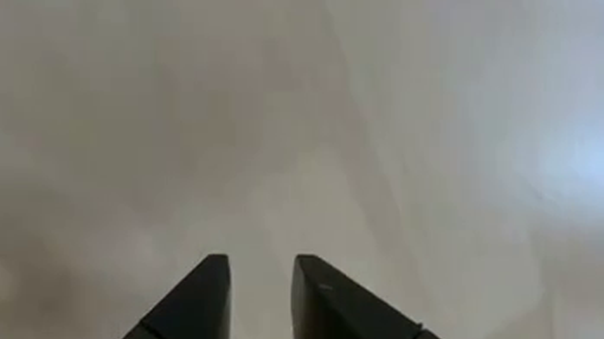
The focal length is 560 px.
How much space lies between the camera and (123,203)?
124 mm

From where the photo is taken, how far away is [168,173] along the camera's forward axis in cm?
12.7

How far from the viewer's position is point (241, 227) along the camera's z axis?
14.0cm

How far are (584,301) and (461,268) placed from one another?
0.063m

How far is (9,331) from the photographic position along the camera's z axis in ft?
0.389

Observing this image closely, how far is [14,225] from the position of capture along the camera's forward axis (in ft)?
0.371

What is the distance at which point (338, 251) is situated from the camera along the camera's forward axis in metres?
0.156

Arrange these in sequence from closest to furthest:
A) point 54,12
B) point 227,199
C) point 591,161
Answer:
point 54,12 → point 227,199 → point 591,161

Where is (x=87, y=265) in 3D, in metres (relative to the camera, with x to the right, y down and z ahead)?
(-0.050, 0.022, 0.123)

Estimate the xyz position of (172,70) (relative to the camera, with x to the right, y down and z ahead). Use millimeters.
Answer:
(-29, -22, 121)

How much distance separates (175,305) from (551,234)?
0.500ft

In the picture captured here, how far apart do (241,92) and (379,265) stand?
6.8cm

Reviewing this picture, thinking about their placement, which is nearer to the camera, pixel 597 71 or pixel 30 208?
pixel 30 208

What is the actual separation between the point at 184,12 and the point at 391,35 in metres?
0.054

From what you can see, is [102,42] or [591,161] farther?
[591,161]

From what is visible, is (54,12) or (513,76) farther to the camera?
(513,76)

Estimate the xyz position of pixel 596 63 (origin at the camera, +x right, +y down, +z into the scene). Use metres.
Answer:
(0.085, -0.031, 0.181)

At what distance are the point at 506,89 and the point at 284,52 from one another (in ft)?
0.230

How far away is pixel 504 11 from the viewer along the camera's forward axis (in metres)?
0.159

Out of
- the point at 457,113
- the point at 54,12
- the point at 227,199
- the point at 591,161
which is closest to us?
the point at 54,12

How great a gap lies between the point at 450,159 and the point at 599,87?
0.056 metres

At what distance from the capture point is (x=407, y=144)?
0.157 meters

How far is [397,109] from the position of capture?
0.152m
